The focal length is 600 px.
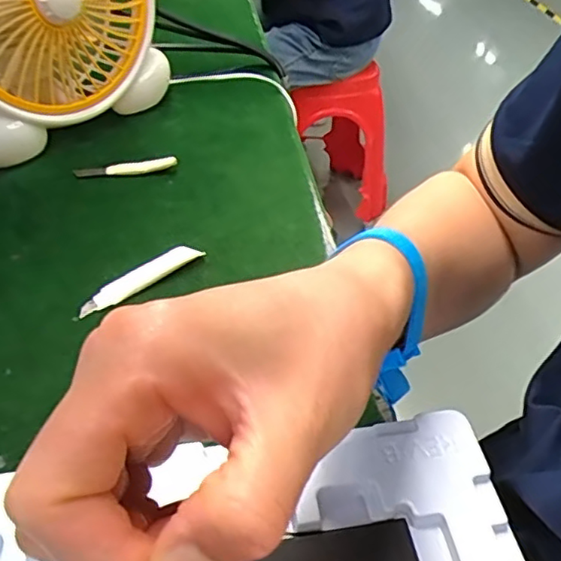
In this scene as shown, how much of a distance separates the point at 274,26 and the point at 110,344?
1.29 meters

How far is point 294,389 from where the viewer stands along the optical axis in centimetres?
15.4

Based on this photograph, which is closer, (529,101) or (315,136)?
(529,101)

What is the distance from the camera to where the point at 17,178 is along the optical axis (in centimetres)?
50.6

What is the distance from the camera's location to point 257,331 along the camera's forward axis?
0.515ft

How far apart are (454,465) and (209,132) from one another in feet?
1.30

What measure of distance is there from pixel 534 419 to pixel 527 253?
4.01 inches

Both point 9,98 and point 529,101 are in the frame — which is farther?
point 9,98

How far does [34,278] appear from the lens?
1.376 feet

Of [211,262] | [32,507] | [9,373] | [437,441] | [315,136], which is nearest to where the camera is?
[32,507]

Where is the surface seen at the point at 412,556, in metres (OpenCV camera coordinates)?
(0.055, 0.115, 0.250)

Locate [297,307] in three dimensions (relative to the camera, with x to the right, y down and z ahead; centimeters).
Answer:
(0.5, 0.8, 17.0)

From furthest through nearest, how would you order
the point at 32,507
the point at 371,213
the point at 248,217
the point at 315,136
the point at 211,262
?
the point at 315,136
the point at 371,213
the point at 248,217
the point at 211,262
the point at 32,507

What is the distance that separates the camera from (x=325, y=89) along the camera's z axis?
1.38 m

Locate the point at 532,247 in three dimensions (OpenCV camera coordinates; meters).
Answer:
(0.153, -0.020, 0.365)

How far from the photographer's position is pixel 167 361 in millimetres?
143

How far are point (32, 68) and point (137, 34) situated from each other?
0.346 ft

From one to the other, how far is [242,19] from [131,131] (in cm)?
45.3

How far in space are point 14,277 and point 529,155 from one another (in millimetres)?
336

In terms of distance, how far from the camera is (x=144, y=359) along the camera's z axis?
0.463 feet

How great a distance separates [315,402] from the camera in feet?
0.51

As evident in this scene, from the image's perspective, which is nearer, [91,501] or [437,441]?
[91,501]

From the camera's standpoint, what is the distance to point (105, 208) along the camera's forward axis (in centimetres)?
47.8
